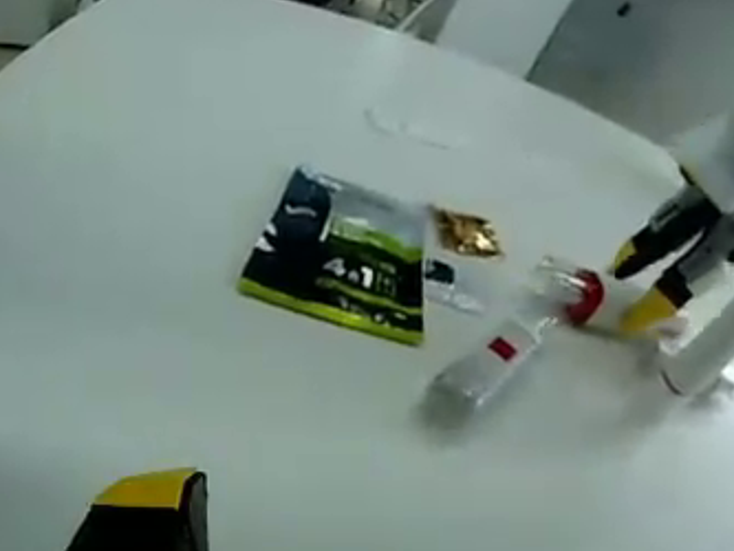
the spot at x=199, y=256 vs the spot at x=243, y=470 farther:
the spot at x=199, y=256
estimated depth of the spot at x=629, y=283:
442mm
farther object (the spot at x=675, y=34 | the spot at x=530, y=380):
the spot at x=675, y=34
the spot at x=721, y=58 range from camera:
1972mm
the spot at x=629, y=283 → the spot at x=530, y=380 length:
236mm
